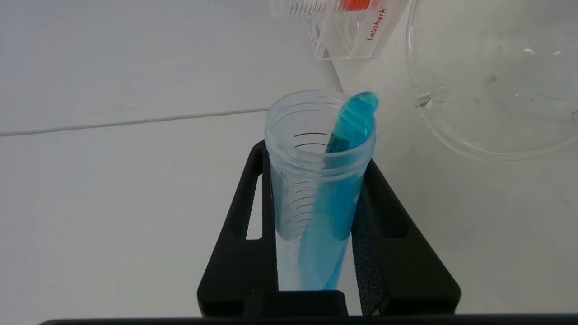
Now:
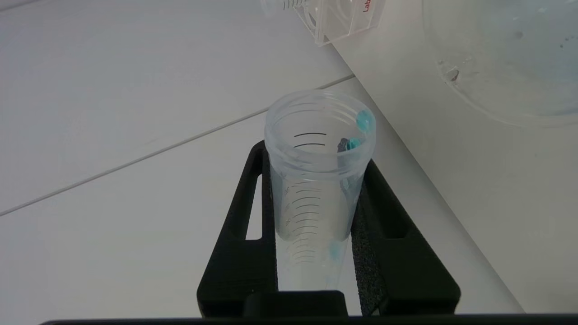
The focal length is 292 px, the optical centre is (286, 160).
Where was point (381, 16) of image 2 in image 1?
[383, 48]
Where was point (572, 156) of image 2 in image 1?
[527, 222]
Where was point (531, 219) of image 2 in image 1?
[479, 279]
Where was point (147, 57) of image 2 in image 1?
[151, 29]
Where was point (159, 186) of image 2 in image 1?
[123, 155]
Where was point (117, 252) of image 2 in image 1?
[57, 211]
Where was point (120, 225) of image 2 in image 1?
[69, 184]
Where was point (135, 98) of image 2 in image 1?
[126, 64]
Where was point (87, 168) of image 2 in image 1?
[55, 119]
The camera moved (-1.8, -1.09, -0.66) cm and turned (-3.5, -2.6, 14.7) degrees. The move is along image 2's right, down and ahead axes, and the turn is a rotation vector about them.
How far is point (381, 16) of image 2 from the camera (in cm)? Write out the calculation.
Match in image 1: (383, 48)
Lens distortion: small
Without the rotation = (383, 48) rotated by (3.5, 2.6, -14.7) degrees = (365, 2)
Shift in x = 365 − 381 = -16 px
Pixels from centre = 365 − 286 = 79 px
Depth = (focal length × move right − pixels from centre × move ahead) ÷ shift = (292 × (-1.8) − 79 × (-0.66)) ÷ (-16) = (-525.6 − (-52.14)) ÷ (-16) = -473.46 ÷ (-16) = 29.6 cm
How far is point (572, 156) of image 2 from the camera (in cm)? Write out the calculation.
Match in image 1: (527, 222)
Lens distortion: small
Without the rotation = (527, 222) rotated by (3.5, 2.6, -14.7) degrees = (555, 139)
Shift in x = 555 − 572 = -17 px
Pixels from centre = 555 − 286 = 269 px
Depth = (focal length × move right − pixels from centre × move ahead) ÷ shift = (292 × (-1.8) − 269 × (-0.66)) ÷ (-17) = (-525.6 − (-177.54)) ÷ (-17) = -348.06 ÷ (-17) = 20.5 cm
